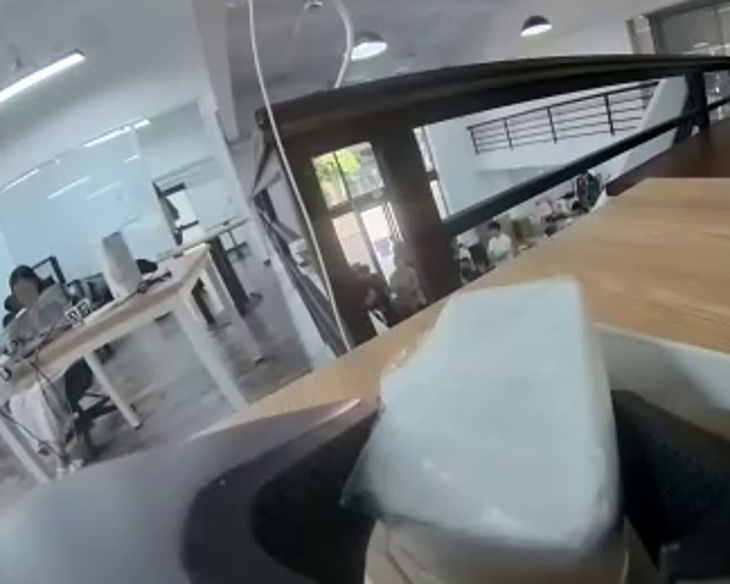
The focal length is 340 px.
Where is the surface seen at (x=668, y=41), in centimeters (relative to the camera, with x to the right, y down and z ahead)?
(519.5, -463.6, 344.0)

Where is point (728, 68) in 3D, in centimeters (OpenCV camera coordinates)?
(166.3, -107.1, 76.5)

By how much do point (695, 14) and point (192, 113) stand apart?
8.427 meters

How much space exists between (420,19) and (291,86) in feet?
9.445

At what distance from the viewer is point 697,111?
0.768 metres

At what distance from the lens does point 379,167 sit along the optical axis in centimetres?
47.4

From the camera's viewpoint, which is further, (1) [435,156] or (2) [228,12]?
(1) [435,156]

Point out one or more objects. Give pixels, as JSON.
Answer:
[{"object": "white square holder", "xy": [715, 379]}, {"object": "pack", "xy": [496, 434]}]

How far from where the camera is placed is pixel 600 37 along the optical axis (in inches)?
141.53

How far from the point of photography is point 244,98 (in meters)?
6.226

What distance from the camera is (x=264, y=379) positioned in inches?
83.41

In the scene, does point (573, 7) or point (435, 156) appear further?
point (435, 156)

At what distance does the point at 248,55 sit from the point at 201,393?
5.216 metres

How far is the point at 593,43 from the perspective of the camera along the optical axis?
3.758m

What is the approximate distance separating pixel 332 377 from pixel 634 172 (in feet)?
2.237

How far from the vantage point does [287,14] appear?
165.79 inches

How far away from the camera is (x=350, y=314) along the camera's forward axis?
19.26 inches

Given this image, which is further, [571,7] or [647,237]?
[571,7]
